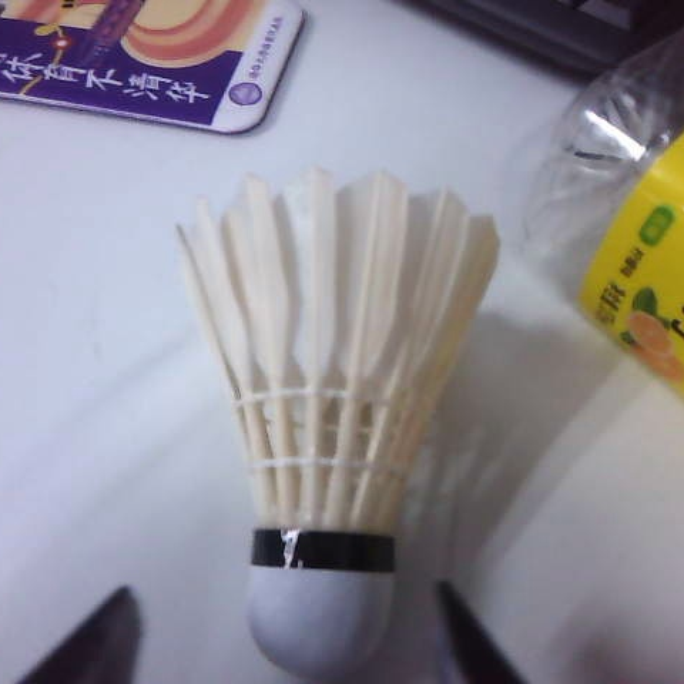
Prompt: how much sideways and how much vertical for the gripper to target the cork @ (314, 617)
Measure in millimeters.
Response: 2 to the right and 15 down

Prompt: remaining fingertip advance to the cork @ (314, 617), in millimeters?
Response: 6

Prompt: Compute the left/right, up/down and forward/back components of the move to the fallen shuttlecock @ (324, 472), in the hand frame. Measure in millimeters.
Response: 3 to the right, 2 up and 23 forward

